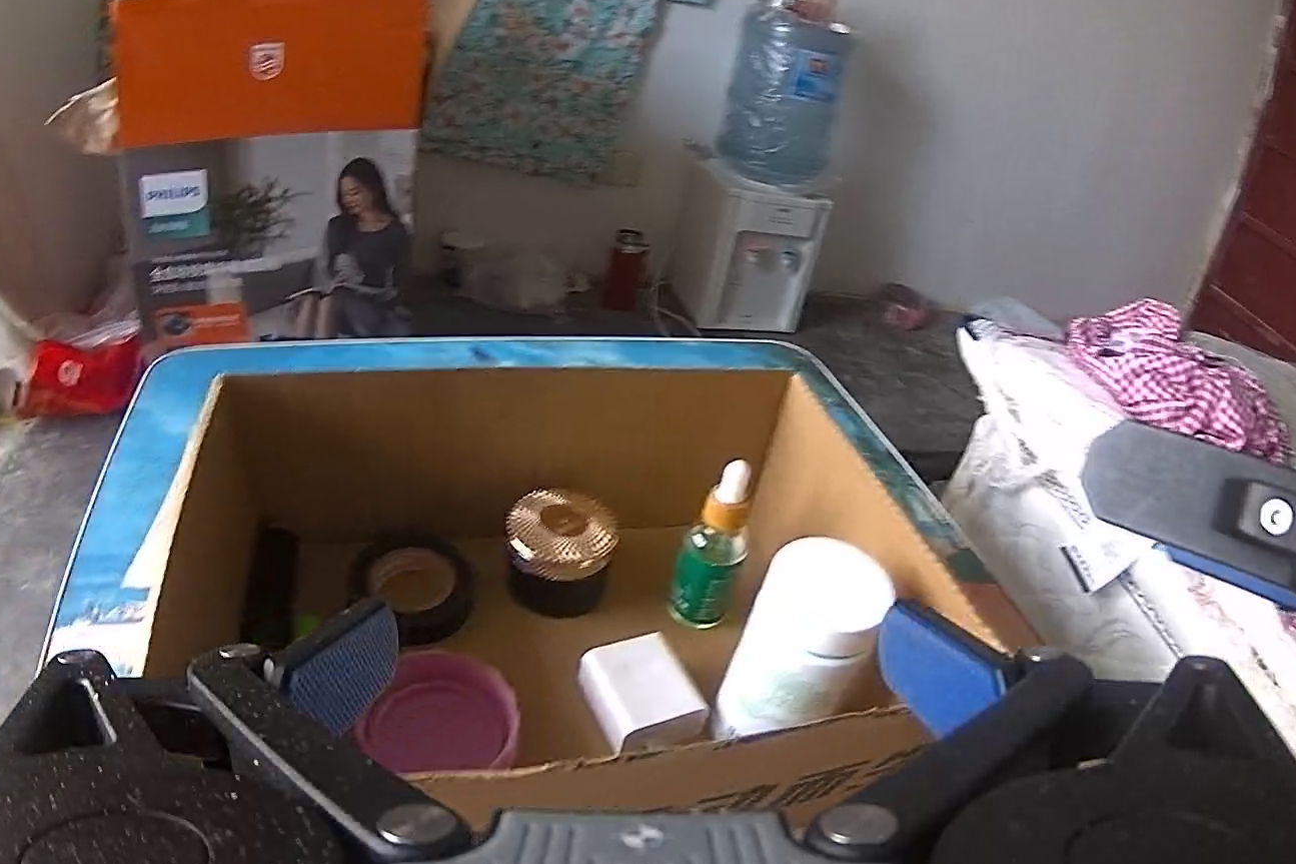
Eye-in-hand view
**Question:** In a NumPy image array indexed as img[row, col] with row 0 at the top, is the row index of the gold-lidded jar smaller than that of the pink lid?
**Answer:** Yes.

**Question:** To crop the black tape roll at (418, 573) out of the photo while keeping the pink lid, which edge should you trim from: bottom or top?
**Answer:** Top.

